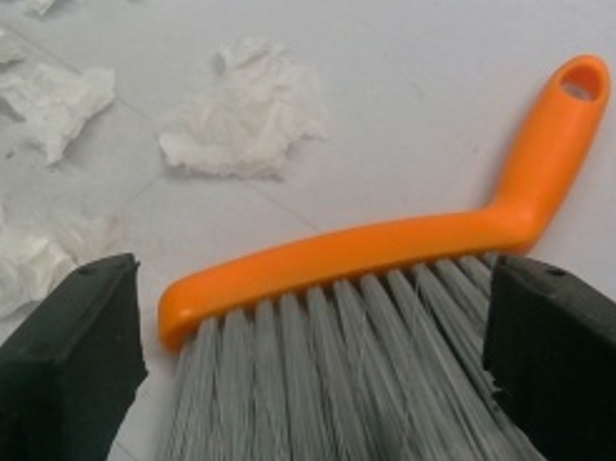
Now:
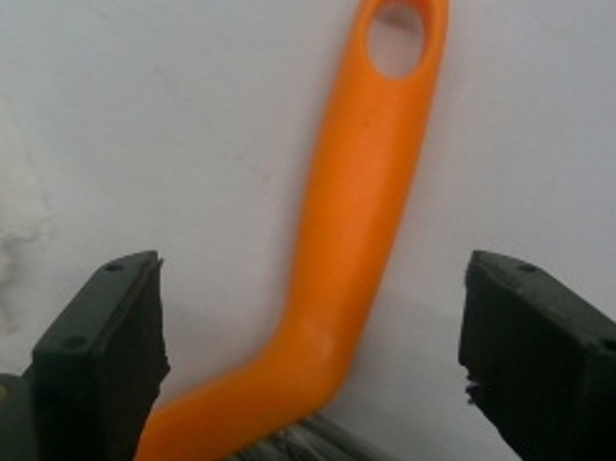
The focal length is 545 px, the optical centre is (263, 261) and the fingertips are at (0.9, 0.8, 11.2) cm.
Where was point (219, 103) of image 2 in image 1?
[450, 107]
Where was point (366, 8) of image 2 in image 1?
[559, 74]
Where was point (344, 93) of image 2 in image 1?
[545, 101]
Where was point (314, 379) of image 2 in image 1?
[519, 227]
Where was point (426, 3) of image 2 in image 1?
[598, 76]
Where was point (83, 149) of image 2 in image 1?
[357, 107]
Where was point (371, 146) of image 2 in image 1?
[564, 124]
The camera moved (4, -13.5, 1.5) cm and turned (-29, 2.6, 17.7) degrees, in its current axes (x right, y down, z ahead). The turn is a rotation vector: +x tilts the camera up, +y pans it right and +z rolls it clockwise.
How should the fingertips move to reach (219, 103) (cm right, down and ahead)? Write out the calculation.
In image 1: (450, 107)
Lens distortion: small
With the camera's turn undone = (450, 107) rotated by (29, -2.6, -17.7) degrees = (360, -345)
Shift in y = -345 - 103 = -448 px
Pixels from centre = -345 - 261 = -606 px
Depth = (focal length · move down - pixels from centre · move ahead) / shift = (545 · (-13.5) - (-606) · 1.5) / (-448) = (-7357.5 - (-909)) / (-448) = -6448.5 / (-448) = 14.4 cm
Right of the camera = (x - centre x) · depth / focal length = (219 - 263) · 14.4 / 545 = -1.2 cm
Down from the camera = (y - centre y) · depth / focal length = (103 - 261) · 14.4 / 545 = -4.2 cm
Offset = (right, down, depth) - fingertips = (-1.2, -4.2, 14.4) - (0.9, 0.8, 11.2) = (-2.1, -5.0, 3.2) cm
Between the fingers? no
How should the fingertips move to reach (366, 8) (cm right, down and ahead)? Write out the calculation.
In image 1: (559, 74)
Lens distortion: small
With the camera's turn undone = (559, 74) rotated by (29, -2.6, -17.7) degrees = (502, -464)
Shift in y = -464 - 8 = -472 px
Pixels from centre = -464 - 261 = -725 px
Depth = (focal length · move down - pixels from centre · move ahead) / shift = (545 · (-13.5) - (-725) · 1.5) / (-472) = (-7357.5 - (-1087.5)) / (-472) = -6270 / (-472) = 13.3 cm
Right of the camera = (x - centre x) · depth / focal length = (366 - 263) · 13.3 / 545 = 2.5 cm
Down from the camera = (y - centre y) · depth / focal length = (8 - 261) · 13.3 / 545 = -6.2 cm
Offset = (right, down, depth) - fingertips = (2.5, -6.2, 13.3) - (0.9, 0.8, 11.2) = (1.6, -7.0, 2.1) cm
Between the fingers? no
